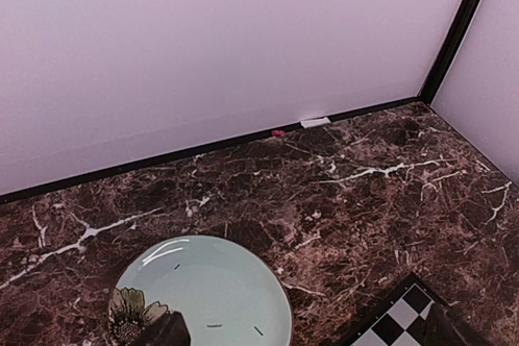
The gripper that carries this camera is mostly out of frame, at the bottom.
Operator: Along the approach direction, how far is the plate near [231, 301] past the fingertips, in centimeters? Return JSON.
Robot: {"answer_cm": 20.0}
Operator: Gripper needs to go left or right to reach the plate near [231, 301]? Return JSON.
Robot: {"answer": "left"}
